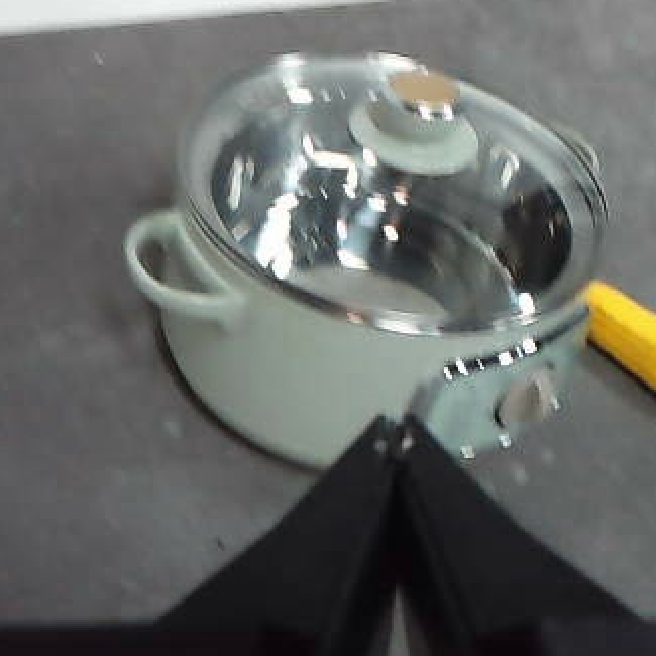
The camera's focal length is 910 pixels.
object width the pot at 382,235: 8.8in.
depth of the pot at 382,235: 24.5in.
